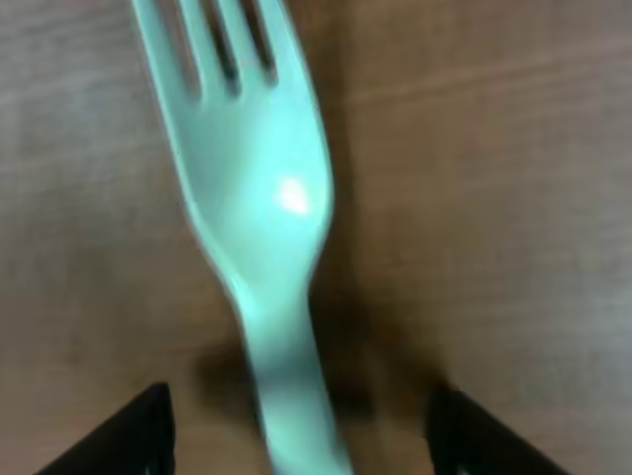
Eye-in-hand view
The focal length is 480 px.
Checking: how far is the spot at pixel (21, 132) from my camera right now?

3.4 inches.

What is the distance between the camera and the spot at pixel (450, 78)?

3.0 inches.

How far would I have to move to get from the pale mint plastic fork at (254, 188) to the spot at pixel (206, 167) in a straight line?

0.3 inches.

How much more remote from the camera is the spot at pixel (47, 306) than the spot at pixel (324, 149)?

0.8 inches.

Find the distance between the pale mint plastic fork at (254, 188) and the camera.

3.2 inches.

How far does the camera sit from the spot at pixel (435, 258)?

3.5 inches.

